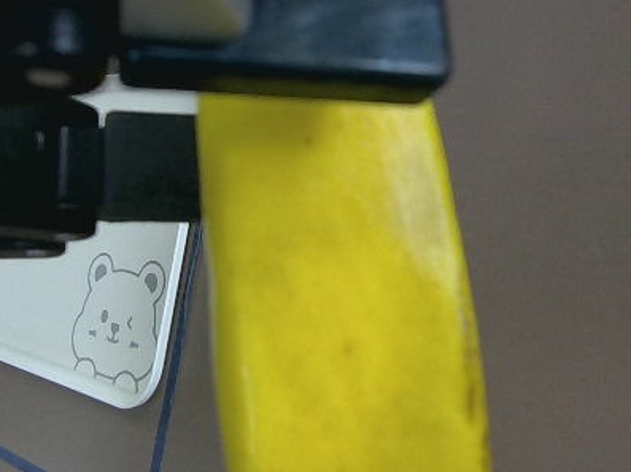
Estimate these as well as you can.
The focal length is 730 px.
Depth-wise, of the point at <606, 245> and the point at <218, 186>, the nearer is the point at <218, 186>.
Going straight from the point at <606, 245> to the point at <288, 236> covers 28.9 centimeters.
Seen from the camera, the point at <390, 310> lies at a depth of 10.9 centimeters.
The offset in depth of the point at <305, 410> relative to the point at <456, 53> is -32.4 centimeters.
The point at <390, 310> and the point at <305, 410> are 1.9 centimeters apart.
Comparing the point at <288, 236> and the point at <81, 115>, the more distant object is the point at <81, 115>.
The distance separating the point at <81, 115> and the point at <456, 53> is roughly 30.7 centimeters.
